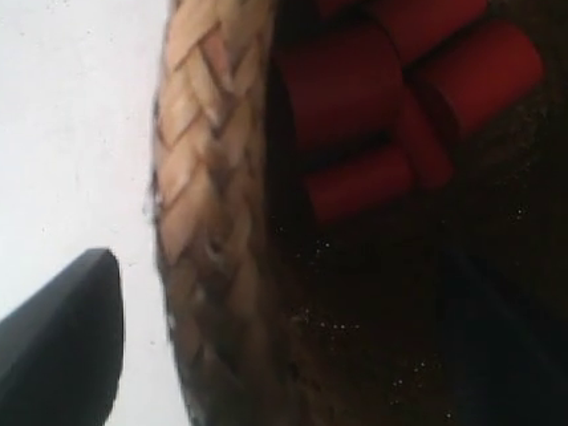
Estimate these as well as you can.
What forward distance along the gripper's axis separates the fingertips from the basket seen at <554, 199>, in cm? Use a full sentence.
For the fingertips to be even with the basket seen at <554, 199>, the arm must advance 18.9 centimetres.

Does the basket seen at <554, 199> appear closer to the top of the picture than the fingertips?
Yes.

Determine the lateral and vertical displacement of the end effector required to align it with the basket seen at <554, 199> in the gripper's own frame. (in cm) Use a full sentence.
To line the gripper up with the basket seen at <554, 199> in its own frame, it should move 13.8 centimetres to the right and 7.9 centimetres down.

